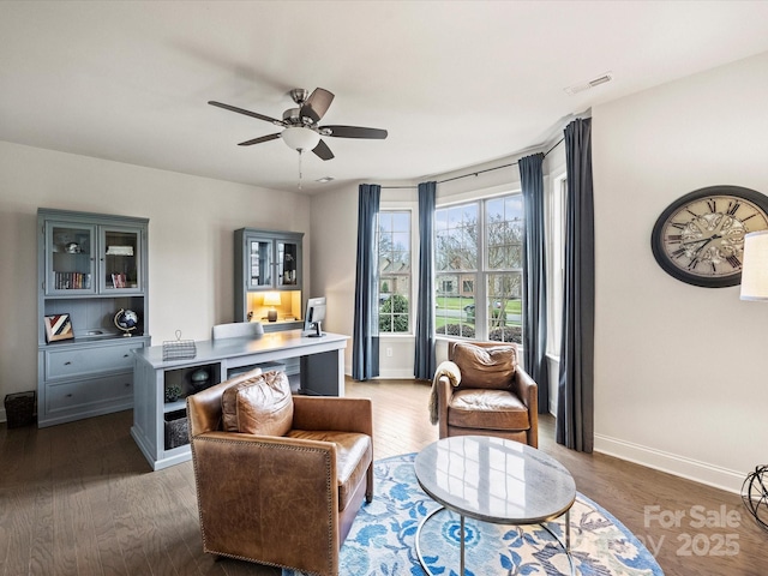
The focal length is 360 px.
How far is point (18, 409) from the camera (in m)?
3.516
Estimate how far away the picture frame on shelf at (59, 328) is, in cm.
371.5
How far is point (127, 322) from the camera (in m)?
4.098
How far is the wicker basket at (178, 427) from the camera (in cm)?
278.9
